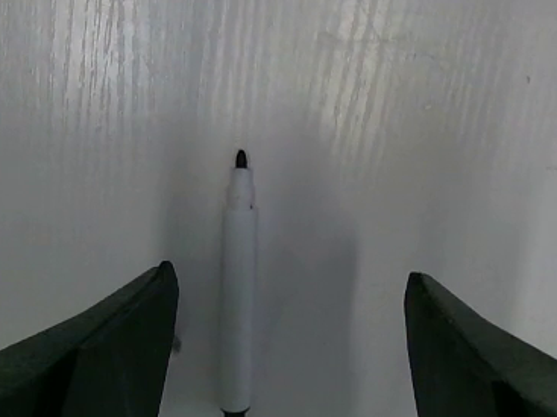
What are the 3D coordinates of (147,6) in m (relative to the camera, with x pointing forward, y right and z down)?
(0.170, -0.037, -0.057)

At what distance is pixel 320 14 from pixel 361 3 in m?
0.013

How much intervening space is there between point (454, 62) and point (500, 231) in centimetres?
5.7

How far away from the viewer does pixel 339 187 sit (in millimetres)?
186

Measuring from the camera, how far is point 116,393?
0.353ft

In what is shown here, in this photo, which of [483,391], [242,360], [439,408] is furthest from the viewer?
[242,360]

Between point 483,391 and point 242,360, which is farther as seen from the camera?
point 242,360

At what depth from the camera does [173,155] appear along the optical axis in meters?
0.180

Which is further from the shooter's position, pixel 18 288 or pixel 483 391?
pixel 18 288

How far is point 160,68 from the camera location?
0.572ft

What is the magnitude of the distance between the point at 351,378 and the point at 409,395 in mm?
22

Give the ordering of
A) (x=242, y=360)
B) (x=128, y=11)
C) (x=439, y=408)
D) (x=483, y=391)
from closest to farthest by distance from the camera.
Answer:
(x=483, y=391) < (x=439, y=408) < (x=128, y=11) < (x=242, y=360)

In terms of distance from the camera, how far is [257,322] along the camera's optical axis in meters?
0.194

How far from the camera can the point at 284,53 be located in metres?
0.176

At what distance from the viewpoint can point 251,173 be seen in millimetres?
180

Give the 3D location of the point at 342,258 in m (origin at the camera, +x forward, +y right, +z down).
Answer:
(0.191, 0.021, 0.016)

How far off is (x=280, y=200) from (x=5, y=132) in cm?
8.2

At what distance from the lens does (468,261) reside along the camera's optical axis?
0.194 meters

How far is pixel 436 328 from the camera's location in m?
0.111

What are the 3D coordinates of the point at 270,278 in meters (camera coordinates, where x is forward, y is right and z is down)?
(0.191, -0.002, 0.022)

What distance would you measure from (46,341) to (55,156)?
0.091 metres

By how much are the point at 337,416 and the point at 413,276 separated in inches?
2.91

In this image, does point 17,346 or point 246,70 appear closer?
point 17,346
